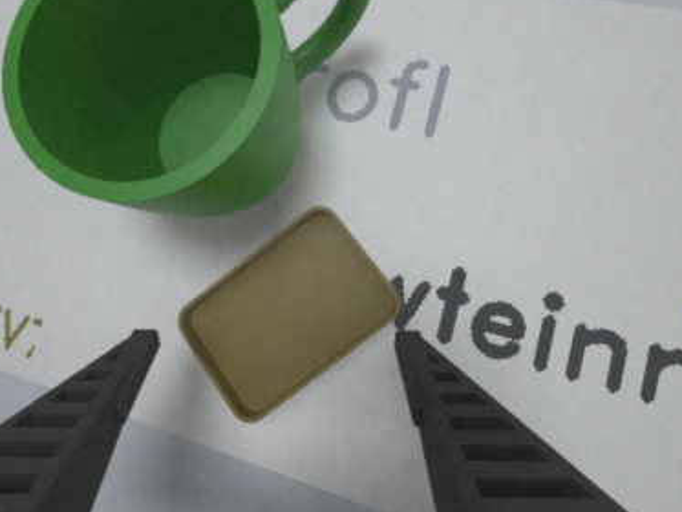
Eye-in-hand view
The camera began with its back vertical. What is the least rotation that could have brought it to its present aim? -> 85 degrees
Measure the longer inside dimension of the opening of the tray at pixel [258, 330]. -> 7 centimeters
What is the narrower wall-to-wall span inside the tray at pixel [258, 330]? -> 5 centimeters
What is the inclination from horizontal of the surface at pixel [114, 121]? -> 83 degrees
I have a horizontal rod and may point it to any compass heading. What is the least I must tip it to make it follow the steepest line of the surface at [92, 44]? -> 87 degrees
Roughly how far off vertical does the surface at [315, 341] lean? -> 90 degrees
